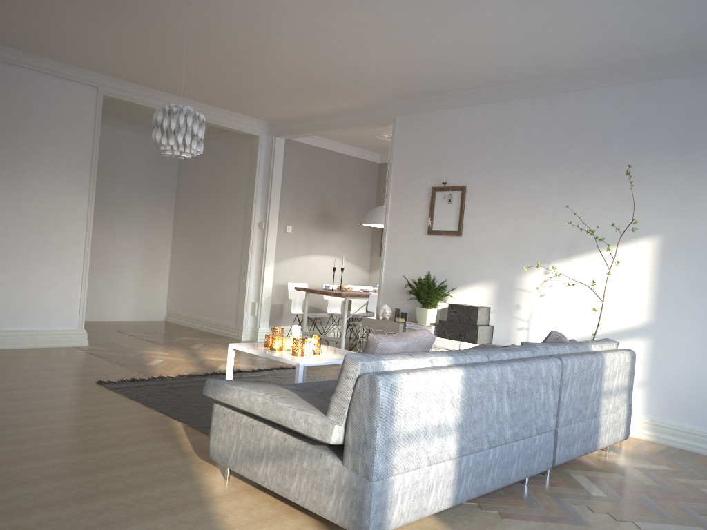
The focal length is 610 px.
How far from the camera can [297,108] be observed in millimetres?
6874

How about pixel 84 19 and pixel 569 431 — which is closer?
pixel 569 431

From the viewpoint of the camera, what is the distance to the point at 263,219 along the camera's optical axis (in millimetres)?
7845

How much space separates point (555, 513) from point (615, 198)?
275cm

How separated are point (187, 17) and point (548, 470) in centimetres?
392

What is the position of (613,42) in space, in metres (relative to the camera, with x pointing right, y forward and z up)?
(1.80, 4.25, 1.61)

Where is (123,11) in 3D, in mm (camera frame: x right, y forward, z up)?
(-1685, 4480, 1928)

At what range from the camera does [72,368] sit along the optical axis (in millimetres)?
5187

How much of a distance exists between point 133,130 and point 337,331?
407cm

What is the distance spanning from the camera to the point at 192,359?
6.10 meters

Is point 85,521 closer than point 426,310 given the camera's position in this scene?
Yes

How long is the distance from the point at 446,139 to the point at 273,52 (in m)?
1.85

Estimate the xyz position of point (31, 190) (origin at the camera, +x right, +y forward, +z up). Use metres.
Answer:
(-3.11, 5.91, 0.81)

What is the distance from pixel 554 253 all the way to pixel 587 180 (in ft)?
2.11

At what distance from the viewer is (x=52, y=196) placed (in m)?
6.05

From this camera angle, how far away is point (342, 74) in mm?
5521

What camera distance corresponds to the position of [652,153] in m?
4.57

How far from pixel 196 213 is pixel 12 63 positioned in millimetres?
3360

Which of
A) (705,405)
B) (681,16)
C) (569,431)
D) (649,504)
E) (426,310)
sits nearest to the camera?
(649,504)

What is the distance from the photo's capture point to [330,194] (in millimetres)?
8709

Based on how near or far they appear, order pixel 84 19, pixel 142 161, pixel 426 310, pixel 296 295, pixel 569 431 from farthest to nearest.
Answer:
1. pixel 142 161
2. pixel 296 295
3. pixel 426 310
4. pixel 84 19
5. pixel 569 431

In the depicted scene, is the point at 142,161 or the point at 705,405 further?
the point at 142,161

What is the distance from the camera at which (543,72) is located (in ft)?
16.4
